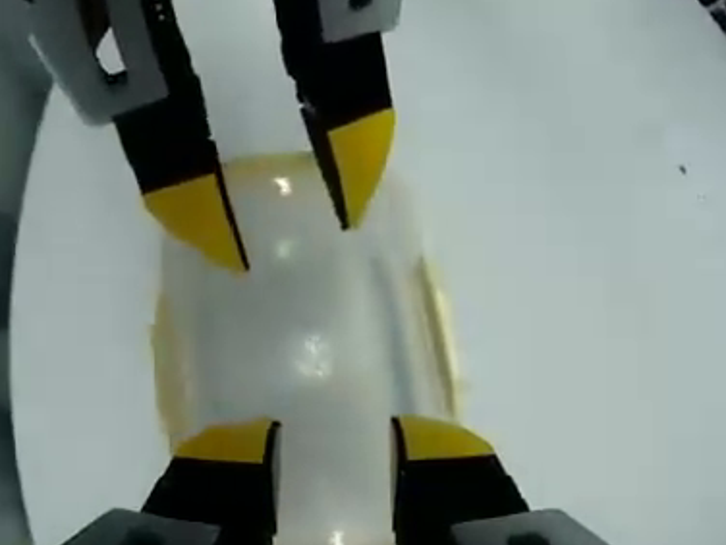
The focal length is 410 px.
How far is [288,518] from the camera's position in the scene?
0.192m

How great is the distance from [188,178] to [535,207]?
0.246 meters

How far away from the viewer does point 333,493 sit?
7.88 inches

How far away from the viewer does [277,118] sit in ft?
0.861

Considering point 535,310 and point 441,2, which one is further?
point 441,2

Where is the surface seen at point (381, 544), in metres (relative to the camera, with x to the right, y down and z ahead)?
(0.013, 0.154, 0.195)

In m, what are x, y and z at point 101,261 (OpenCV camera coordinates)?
(-0.160, -0.002, 0.215)

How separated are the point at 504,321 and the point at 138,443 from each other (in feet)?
0.747

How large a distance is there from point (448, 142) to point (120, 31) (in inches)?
9.67

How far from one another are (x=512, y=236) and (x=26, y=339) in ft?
1.073

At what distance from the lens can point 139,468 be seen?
0.609ft

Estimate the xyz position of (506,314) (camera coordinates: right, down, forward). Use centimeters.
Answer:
(9.0, 2.8, 24.6)

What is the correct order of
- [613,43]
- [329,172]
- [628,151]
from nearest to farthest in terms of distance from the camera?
[329,172] < [628,151] < [613,43]

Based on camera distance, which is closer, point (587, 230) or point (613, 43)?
point (587, 230)

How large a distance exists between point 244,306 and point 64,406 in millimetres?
131

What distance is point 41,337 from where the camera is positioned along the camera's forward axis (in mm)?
194

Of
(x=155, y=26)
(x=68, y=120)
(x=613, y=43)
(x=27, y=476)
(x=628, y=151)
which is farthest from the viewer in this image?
(x=613, y=43)

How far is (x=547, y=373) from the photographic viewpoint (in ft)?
0.781

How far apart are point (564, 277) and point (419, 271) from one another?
10.7 cm

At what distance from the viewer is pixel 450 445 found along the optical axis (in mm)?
93

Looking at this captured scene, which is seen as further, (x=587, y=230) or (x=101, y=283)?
(x=587, y=230)

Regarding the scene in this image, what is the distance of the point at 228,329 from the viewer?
21.8cm

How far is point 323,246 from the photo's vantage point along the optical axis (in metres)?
0.241
